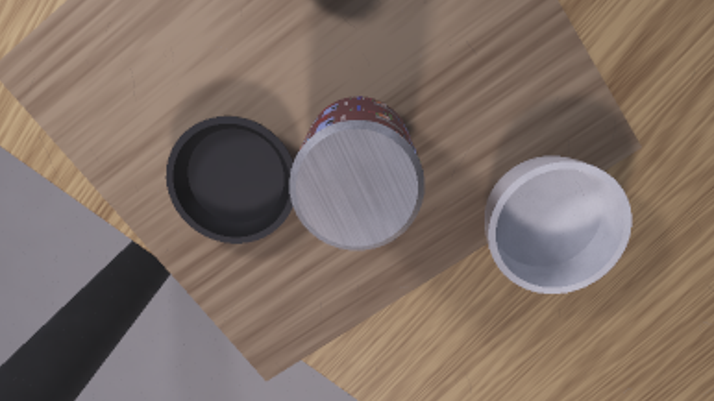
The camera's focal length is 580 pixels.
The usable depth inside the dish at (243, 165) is 0.6 inches.
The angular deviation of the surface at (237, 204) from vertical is 90°.
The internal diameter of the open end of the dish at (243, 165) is 3.3 inches.
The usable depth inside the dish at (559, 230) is 1.2 inches.
